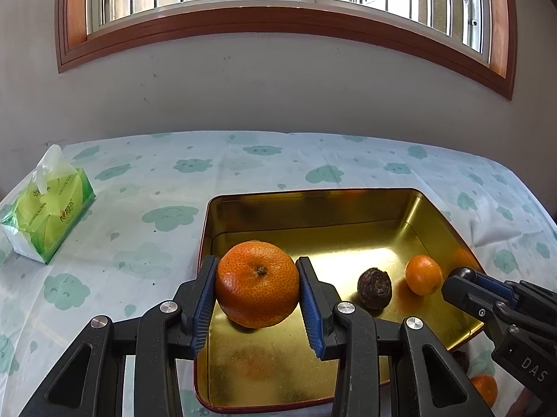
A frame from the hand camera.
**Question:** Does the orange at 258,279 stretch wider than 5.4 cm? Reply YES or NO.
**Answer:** NO

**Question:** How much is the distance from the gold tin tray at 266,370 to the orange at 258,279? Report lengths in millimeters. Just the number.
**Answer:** 96

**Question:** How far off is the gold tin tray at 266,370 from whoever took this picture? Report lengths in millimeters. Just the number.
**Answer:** 136

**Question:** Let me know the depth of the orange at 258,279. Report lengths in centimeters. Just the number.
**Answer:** 9.5

